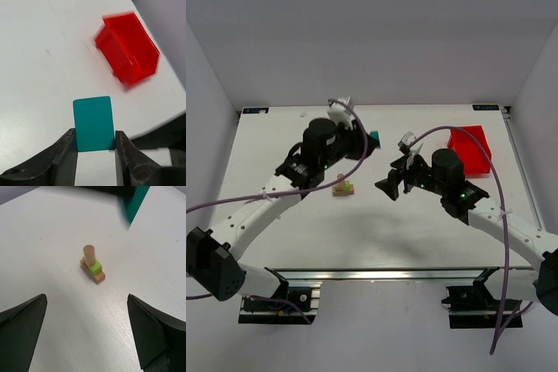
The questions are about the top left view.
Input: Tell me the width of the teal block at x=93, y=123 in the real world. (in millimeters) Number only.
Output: 26
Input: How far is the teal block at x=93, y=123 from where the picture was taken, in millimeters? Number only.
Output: 140
